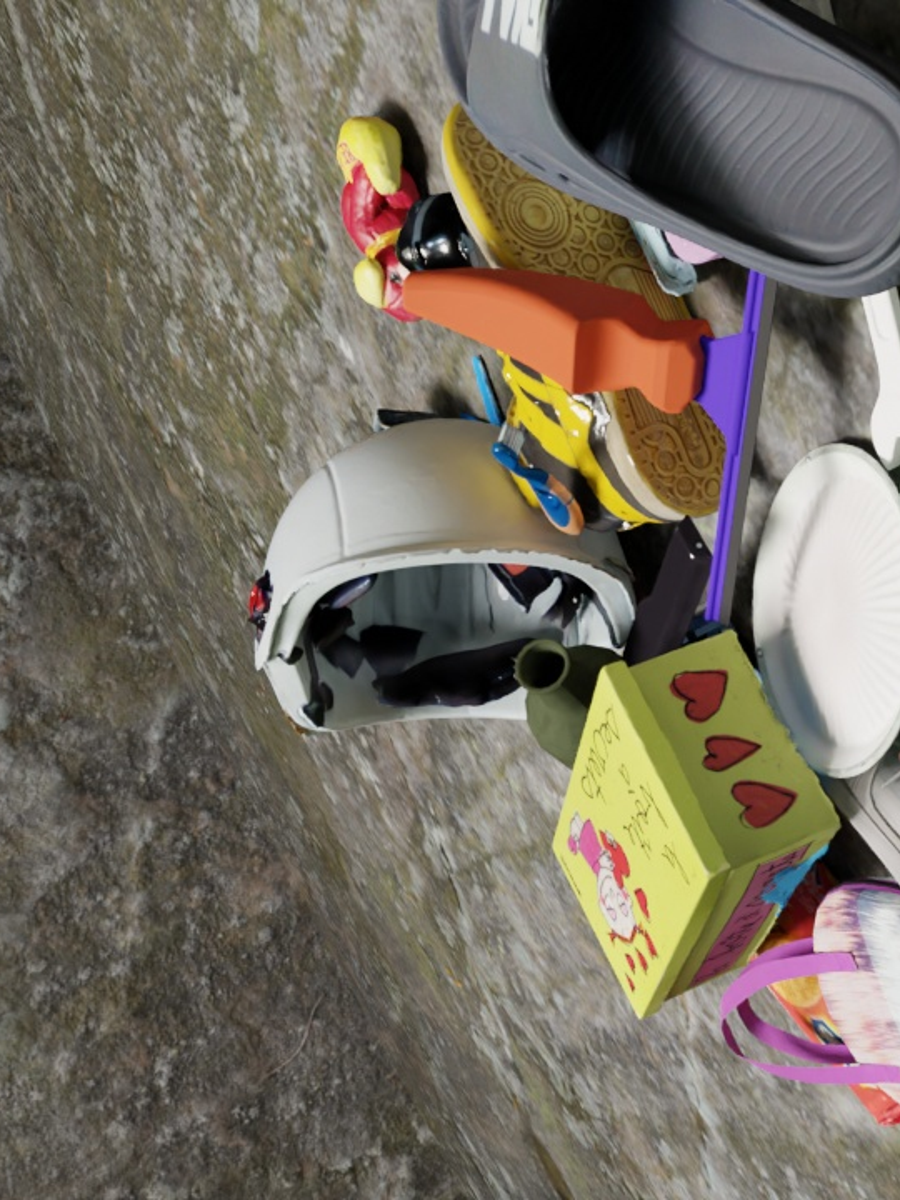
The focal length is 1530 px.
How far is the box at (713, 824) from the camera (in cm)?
80.4
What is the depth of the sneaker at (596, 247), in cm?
81.0
